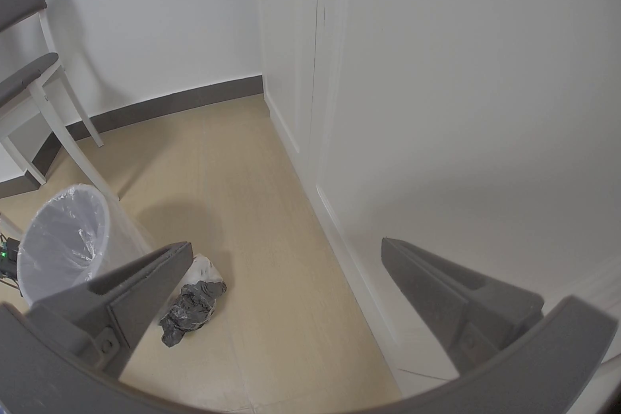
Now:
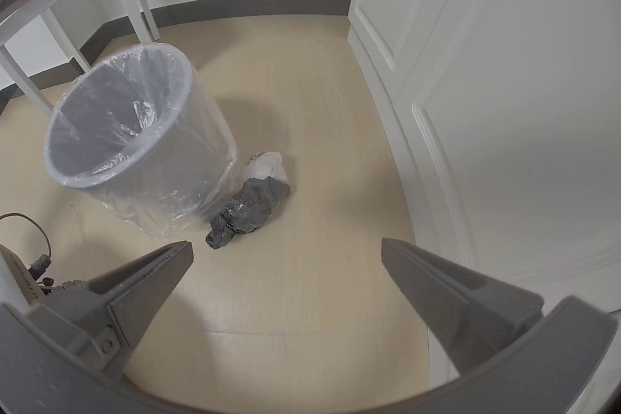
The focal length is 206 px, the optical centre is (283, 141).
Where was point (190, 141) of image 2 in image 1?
hidden
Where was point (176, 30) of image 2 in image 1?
[117, 134]
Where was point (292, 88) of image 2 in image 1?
[221, 182]
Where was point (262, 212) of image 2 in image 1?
[200, 312]
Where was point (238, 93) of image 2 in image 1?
[174, 197]
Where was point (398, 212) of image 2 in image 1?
[335, 280]
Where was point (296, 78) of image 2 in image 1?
[224, 170]
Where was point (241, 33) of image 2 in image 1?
[173, 131]
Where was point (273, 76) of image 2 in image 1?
[204, 173]
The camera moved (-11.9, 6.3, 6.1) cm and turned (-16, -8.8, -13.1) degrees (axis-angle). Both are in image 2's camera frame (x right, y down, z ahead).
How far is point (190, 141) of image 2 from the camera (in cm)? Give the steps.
Same point in image 1: hidden, so can't triangulate
Depth by eye: about 21.9 cm
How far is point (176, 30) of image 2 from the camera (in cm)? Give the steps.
Same point in image 1: (117, 134)
Lens distortion: too large to triangulate
Depth by eye: about 74.1 cm
